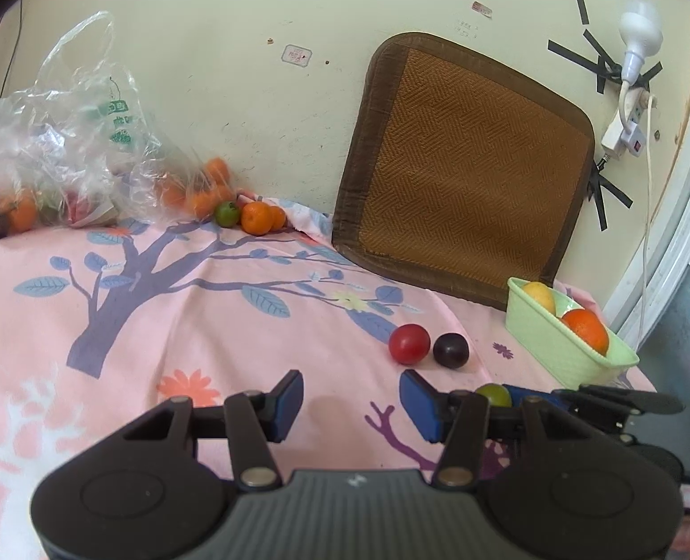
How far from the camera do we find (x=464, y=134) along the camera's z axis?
15.28 inches

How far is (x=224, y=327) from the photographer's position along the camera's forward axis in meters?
0.20

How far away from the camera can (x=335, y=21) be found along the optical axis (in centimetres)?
31.7

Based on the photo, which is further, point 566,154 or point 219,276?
point 566,154

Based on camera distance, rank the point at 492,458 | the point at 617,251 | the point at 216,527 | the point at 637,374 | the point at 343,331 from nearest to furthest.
the point at 216,527, the point at 492,458, the point at 343,331, the point at 637,374, the point at 617,251

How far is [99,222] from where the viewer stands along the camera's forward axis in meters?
0.24

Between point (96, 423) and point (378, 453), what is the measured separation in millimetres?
139

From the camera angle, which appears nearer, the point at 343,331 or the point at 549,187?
the point at 343,331

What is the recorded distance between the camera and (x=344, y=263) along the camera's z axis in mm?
367

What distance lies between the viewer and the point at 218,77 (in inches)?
13.27

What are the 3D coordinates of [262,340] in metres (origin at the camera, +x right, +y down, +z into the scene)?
(-0.052, 0.037, 0.200)

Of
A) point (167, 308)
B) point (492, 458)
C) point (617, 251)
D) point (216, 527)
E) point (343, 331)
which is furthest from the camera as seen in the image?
point (617, 251)

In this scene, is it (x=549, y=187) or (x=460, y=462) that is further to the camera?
(x=549, y=187)

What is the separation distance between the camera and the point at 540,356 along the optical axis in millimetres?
305

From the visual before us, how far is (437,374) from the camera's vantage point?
0.23 m

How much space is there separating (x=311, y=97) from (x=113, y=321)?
0.34 m

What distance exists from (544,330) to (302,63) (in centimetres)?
41.2

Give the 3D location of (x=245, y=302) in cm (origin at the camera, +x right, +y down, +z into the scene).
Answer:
(-7.1, 1.5, 23.0)

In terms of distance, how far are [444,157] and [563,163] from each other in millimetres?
200

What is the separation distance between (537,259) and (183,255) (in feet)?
1.64

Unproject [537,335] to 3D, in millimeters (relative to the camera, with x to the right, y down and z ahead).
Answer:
(204, 57, 306)

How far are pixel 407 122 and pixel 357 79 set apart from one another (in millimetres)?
85

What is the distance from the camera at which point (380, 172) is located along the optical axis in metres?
0.41
